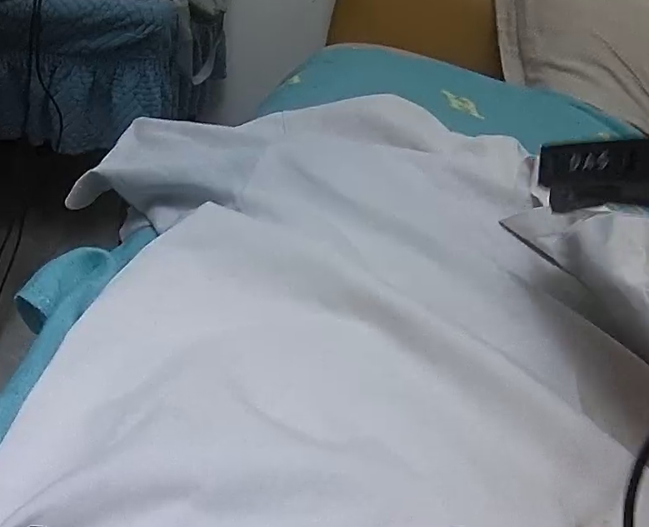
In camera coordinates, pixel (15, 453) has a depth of 17 centimetres.
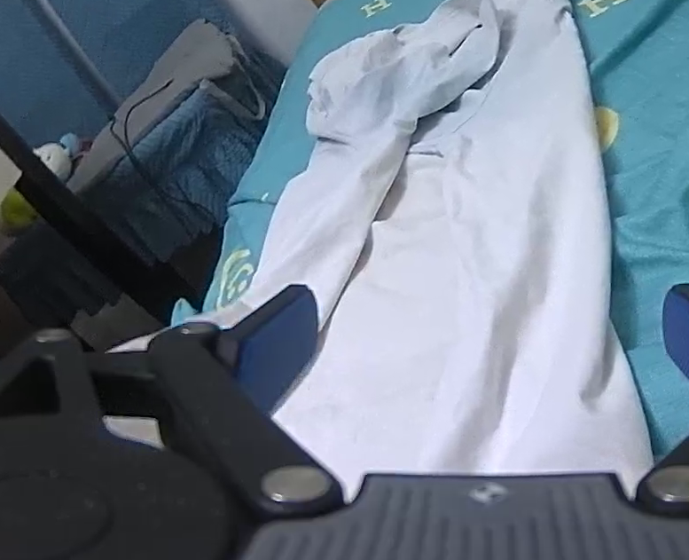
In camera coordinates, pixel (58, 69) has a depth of 145 centimetres.
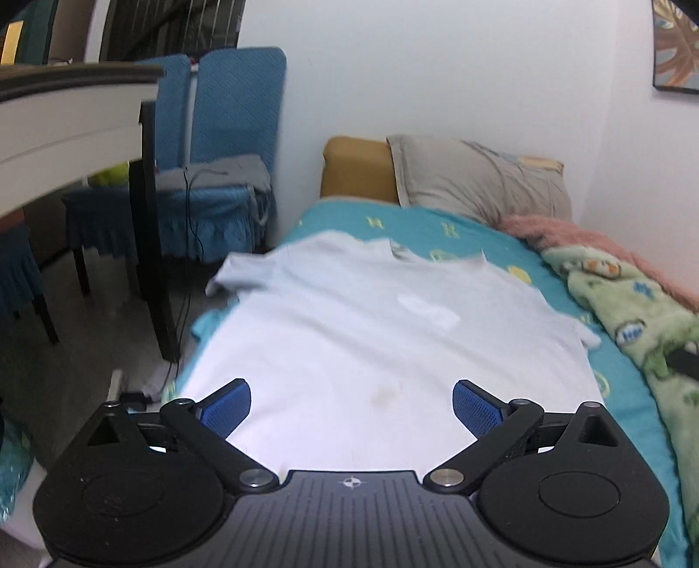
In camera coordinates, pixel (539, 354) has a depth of 39 centimetres.
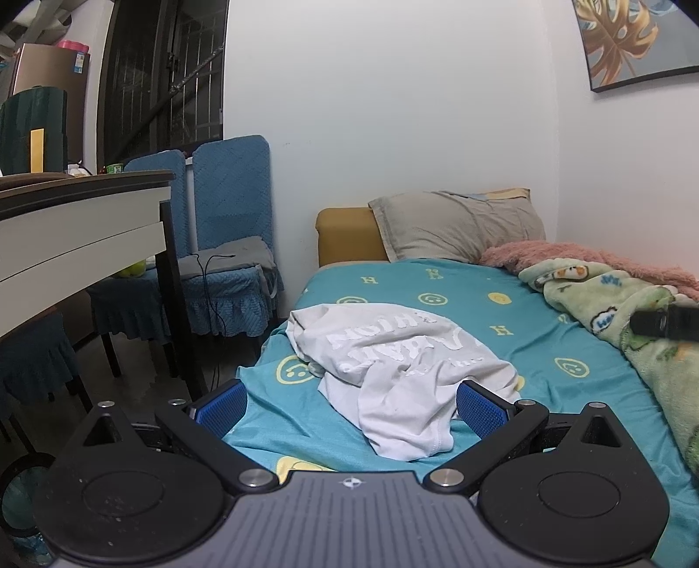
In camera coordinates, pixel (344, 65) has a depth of 109 centimetres.
